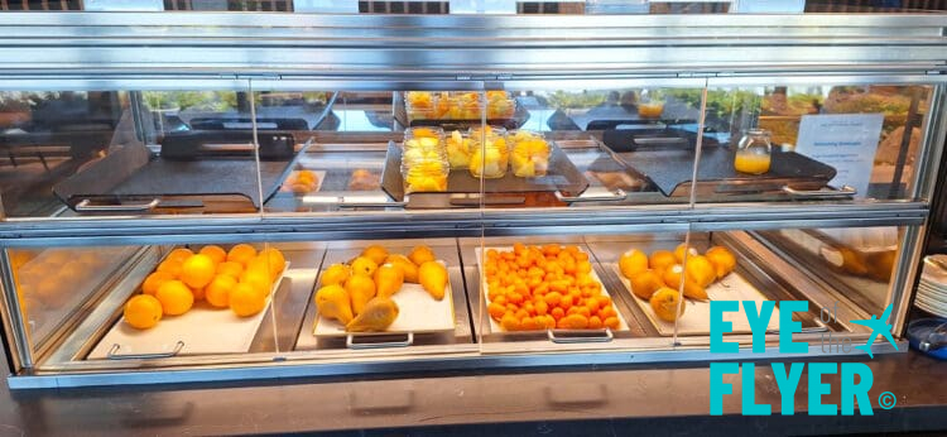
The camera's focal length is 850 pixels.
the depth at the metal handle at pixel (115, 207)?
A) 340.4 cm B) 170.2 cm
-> B)
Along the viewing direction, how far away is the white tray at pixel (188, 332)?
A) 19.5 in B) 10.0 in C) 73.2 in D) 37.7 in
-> C)
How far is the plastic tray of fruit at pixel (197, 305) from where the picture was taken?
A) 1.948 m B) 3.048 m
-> A)
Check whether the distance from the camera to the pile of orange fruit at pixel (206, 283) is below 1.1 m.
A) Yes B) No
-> B)
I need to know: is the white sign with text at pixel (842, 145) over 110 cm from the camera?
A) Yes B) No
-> A)
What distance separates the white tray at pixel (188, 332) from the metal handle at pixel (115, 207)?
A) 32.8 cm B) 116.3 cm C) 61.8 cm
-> A)
